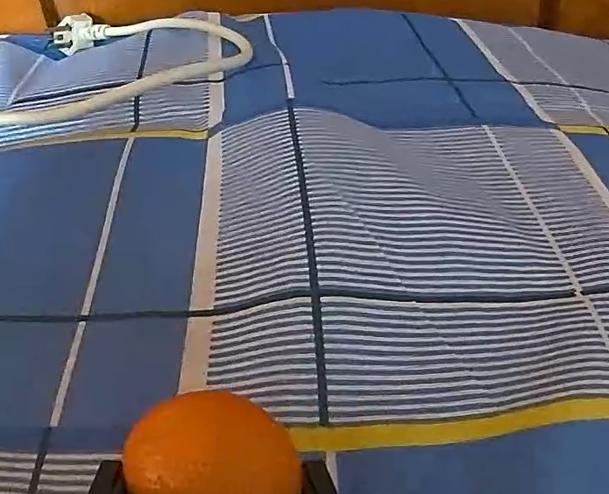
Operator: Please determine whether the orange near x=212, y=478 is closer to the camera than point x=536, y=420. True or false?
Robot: true
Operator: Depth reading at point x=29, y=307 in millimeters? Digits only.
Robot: 169
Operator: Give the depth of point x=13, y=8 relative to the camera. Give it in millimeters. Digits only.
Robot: 344
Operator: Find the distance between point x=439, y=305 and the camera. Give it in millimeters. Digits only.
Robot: 166
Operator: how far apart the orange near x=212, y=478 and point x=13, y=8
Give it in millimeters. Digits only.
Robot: 397
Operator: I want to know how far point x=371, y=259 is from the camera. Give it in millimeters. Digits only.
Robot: 179
